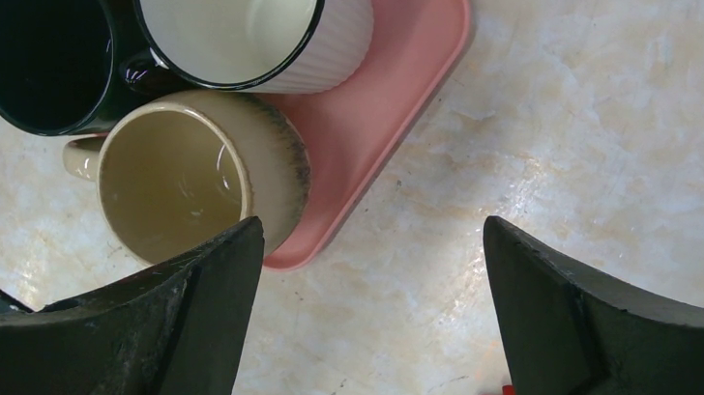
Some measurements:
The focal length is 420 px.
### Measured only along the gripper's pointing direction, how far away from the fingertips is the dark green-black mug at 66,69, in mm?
Approx. 121 mm.

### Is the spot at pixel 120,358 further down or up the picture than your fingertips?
The spot at pixel 120,358 is further down in the picture.

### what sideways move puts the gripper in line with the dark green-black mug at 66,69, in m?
I'd say 0.183 m left.

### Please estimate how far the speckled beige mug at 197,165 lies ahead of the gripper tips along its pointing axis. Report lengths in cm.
It's 7.8 cm.

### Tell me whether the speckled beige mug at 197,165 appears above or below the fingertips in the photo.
In the photo, the speckled beige mug at 197,165 is above the fingertips.

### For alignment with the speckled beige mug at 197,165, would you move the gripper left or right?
From what I can see, left.

